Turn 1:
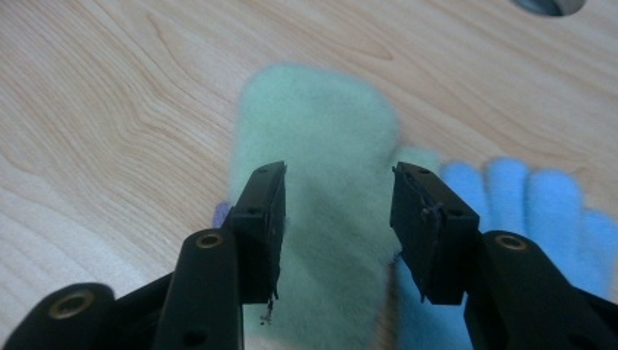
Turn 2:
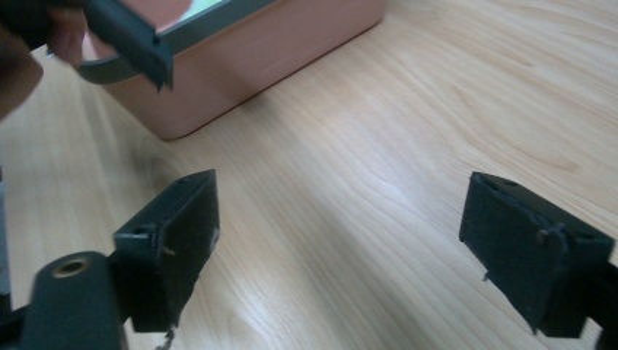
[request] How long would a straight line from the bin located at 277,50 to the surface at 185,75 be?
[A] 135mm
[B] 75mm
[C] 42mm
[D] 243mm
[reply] [B]
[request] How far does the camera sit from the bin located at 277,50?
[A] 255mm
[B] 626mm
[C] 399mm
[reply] [A]
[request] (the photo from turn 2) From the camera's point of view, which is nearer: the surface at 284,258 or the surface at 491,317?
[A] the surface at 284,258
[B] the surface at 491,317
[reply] [B]
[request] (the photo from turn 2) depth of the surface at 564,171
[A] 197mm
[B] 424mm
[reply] [A]
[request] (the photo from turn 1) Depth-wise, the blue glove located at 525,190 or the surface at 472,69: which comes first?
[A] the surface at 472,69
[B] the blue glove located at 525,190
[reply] [B]
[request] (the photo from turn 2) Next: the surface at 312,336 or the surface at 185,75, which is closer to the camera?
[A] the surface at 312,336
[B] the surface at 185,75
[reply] [A]
